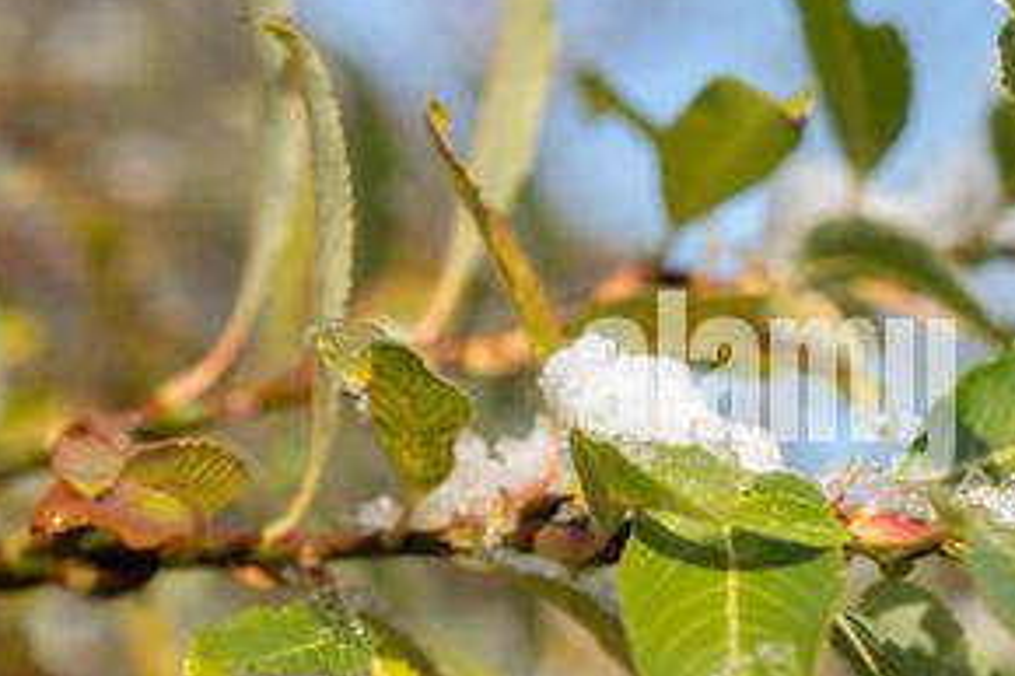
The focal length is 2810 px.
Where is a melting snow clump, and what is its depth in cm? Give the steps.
Pixel: (645, 404)
Opposite edges: (547, 366), (782, 457)
Apparent size = √((782 - 547)² + (457 - 366)²) = 252 px
Physical size ≈ 2.4 cm
Distance = focal length × physical size / apparent size = 2810 × 2.4 / 252 = 26.8 cm
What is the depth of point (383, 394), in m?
0.265
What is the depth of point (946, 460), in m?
0.277
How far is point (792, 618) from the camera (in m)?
0.229
